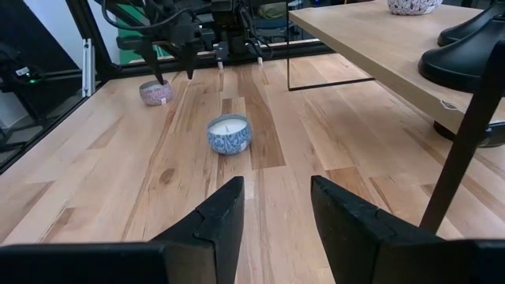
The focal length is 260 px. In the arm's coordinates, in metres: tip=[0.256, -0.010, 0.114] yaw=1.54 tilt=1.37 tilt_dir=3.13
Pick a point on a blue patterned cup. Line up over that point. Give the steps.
Blue patterned cup: pixel (229, 128)
Going straight down, the gripper lands: below the picture
Gap right in the picture ≈ -0.061 m
Gap up in the picture ≈ 0.228 m
Picture right, in the arm's axes = (cos(yaw), sin(yaw)) = (cos(1.54), sin(1.54)) = (0.031, 1.000)
Picture up, in the arm's axes = (-sin(yaw), cos(yaw)) = (-1.000, 0.031)
Move = gap right · picture right + gap up · picture up = -0.061 · (0.031, 1.000) + 0.228 · (-1.000, 0.031) = (-0.230, -0.054) m
Goal = tip + move = (0.256, -0.010) + (-0.230, -0.054) = (0.026, -0.064) m
Length of the move = √((-0.230)² + (-0.054)²) = 0.236 m
Lined up to begin with (within 0.02 m)? 0.236 ≥ 0.02, so no
